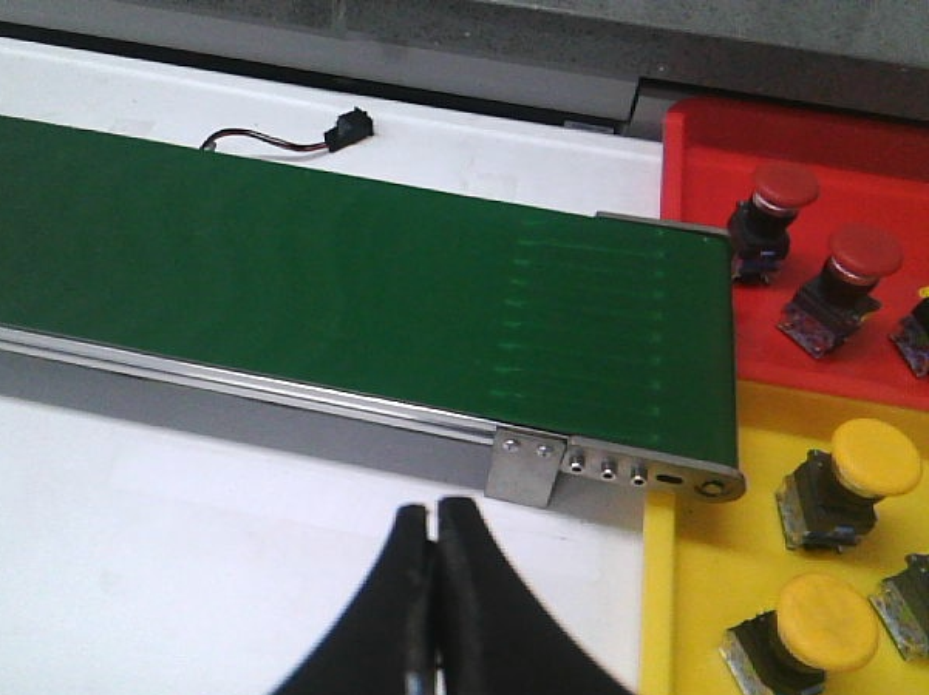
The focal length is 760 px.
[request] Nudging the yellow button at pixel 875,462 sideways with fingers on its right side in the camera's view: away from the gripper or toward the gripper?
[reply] toward the gripper
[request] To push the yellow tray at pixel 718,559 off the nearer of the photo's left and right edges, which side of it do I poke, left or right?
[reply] left
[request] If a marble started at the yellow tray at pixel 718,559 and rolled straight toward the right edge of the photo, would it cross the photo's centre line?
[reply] no
